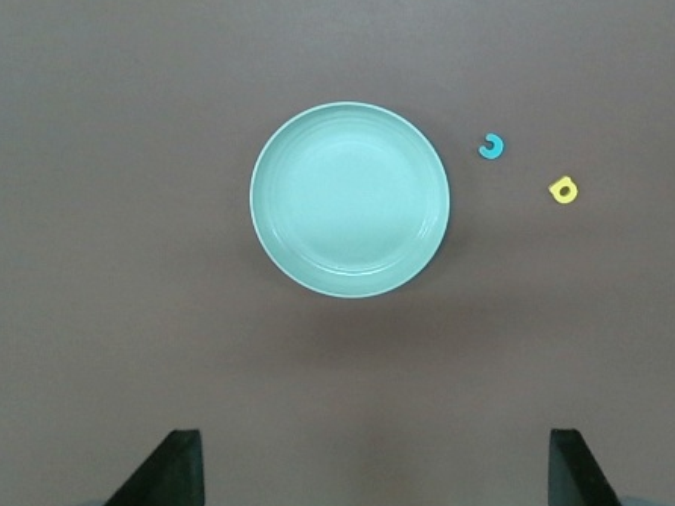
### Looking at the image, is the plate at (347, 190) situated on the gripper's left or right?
left

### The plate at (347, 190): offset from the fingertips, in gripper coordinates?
59 millimetres left, 54 millimetres up, 440 millimetres forward

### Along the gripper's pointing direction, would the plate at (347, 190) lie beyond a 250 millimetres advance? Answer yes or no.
Yes

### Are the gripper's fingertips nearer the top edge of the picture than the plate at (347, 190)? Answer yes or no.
No

